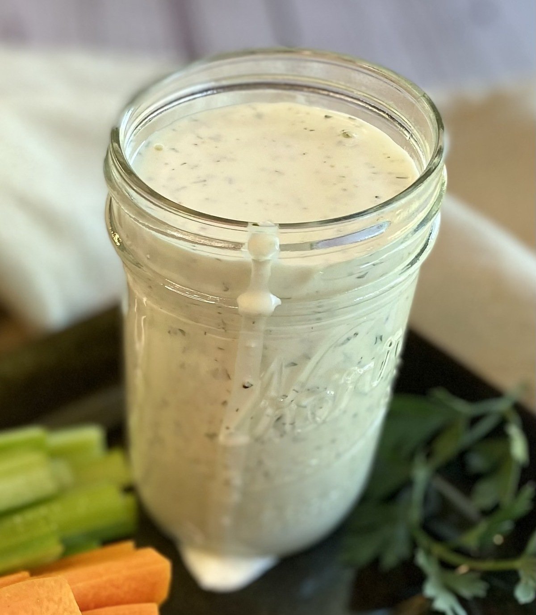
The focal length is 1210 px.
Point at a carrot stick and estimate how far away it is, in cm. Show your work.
Position in the image: (120, 580)
Edge pixels: (37, 577), (169, 574)
Size in the image = sqrt((169 - 37)**2 + (577 - 574)**2) = 132 px
Physical size ~ 3.6 cm
Depth = focal length * physical size / size in the image = 1210 * 3.6 / 132 = 33.0 cm
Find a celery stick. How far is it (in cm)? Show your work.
Position in the image: (95, 513)
Edge pixels: (55, 517), (135, 510)
Size in the image = sqrt((135 - 55)**2 + (517 - 510)**2) = 80 px
Physical size ~ 2.4 cm
Depth = focal length * physical size / size in the image = 1210 * 2.4 / 80 = 36.3 cm
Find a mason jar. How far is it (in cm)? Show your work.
Position in the image: (290, 363)
Edge pixels: (231, 554), (304, 53)
Size in the image = sqrt((304 - 231)**2 + (554 - 53)**2) = 506 px
Physical size ~ 13.3 cm
Depth = focal length * physical size / size in the image = 1210 * 13.3 / 506 = 31.8 cm
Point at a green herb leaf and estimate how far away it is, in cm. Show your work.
Position in the image: (379, 534)
Edge pixels: (352, 564), (408, 502)
Size in the image = sqrt((408 - 352)**2 + (564 - 502)**2) = 84 px
Physical size ~ 2.6 cm
Depth = focal length * physical size / size in the image = 1210 * 2.6 / 84 = 37.5 cm
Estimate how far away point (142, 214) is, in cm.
29.1
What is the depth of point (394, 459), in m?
0.391
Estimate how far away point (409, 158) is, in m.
0.316
